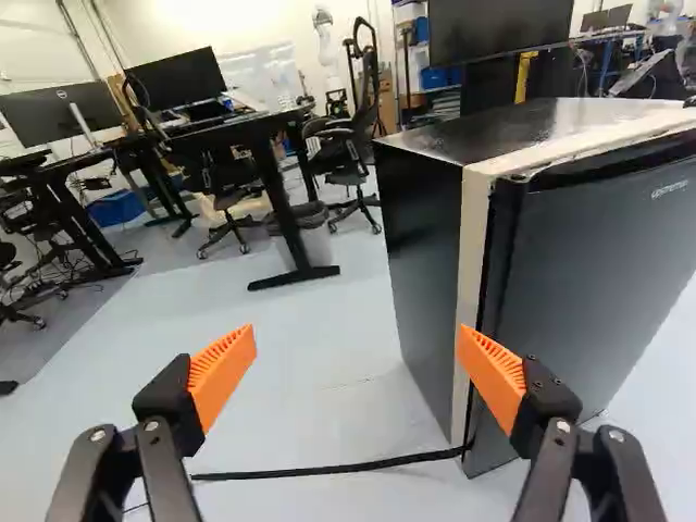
Let me check the distance from the point at [166, 194] to the pale strip at [469, 272]. In metres, please. Roughly is fine.
About 3.83 m
Please tell me the depth of the pale strip at [469, 272] as seen from the camera. In metres, please. Roughly is fine.
About 0.37 m
Figure out whether the point at [523, 187] or the point at [639, 38] is nearer the camera.
The point at [523, 187]
From the camera, how far is the point at [282, 395] in metres? Roughly is fine.
About 0.99 m
I'd like the distance from the camera to the point at [261, 63]. In metres, please. Roughly is fine.
About 3.90 m
Report the depth value at the point at [645, 280]. In metres, please. Roughly is fine.
About 0.41 m
What's the camera's distance to the point at [166, 194] in metres? Roughly is fine.
About 3.12 m
